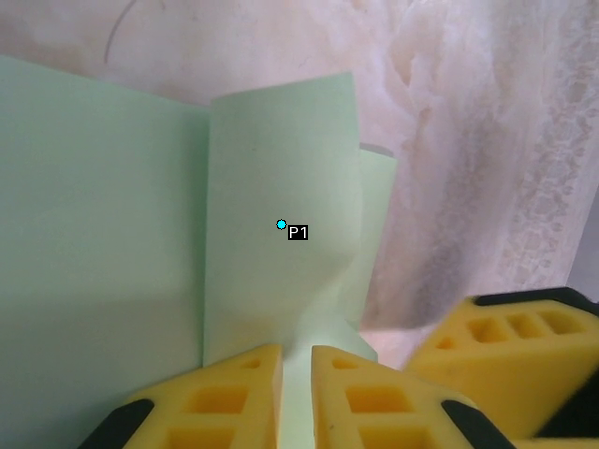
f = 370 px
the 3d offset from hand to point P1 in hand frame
Left 0.003 m, up 0.040 m and back 0.002 m.
